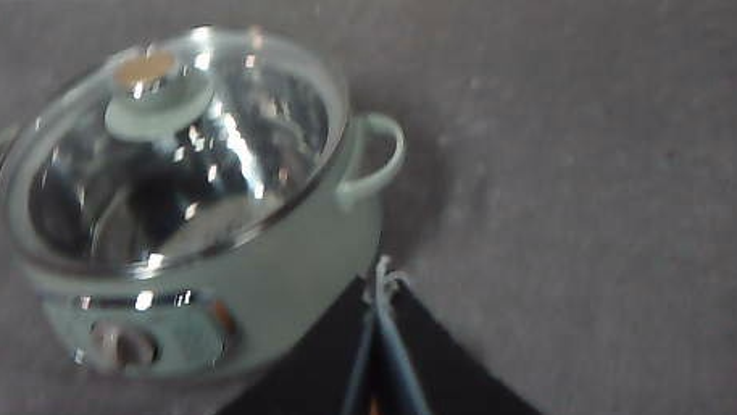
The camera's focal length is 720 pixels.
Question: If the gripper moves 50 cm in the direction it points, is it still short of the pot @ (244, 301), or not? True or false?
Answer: false

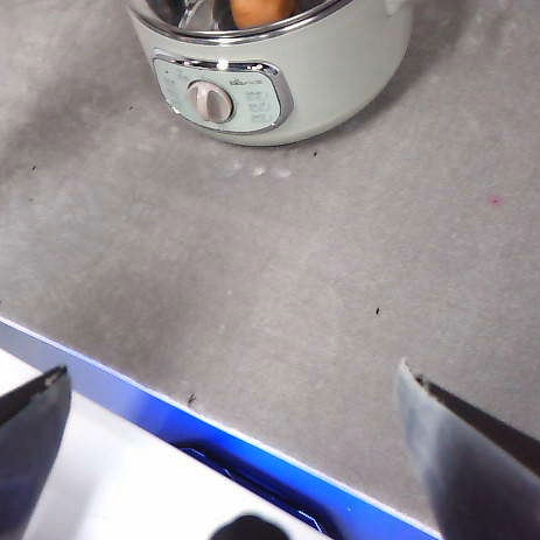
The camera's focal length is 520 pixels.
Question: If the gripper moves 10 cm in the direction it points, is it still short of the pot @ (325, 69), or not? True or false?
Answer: true

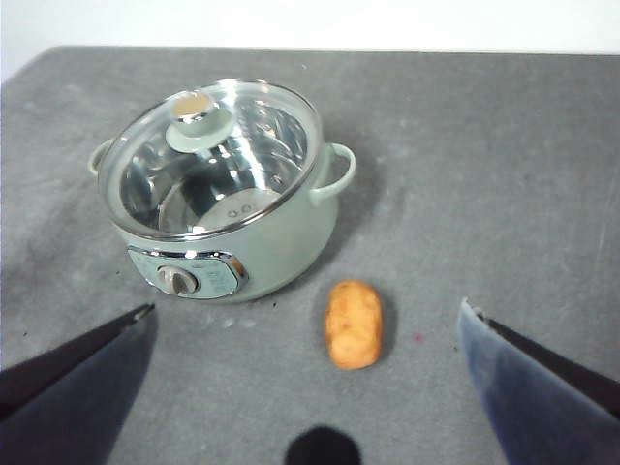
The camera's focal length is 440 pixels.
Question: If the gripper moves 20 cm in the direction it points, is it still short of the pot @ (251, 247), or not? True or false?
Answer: true

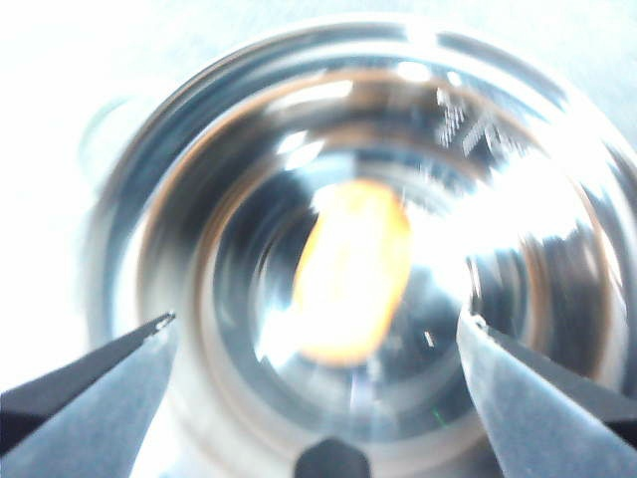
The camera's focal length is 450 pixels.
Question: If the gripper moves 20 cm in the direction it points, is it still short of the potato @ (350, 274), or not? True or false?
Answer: false

